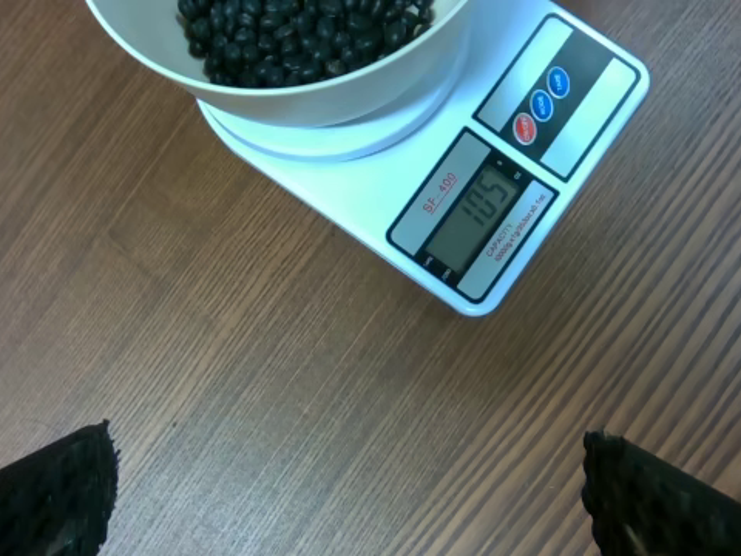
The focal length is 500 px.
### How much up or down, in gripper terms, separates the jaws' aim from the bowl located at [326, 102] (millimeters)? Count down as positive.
-50

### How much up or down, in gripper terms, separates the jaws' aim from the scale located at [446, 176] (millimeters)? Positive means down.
-11

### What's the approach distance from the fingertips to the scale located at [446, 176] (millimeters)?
166

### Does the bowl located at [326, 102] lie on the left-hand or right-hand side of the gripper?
left

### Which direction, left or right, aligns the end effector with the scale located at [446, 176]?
right

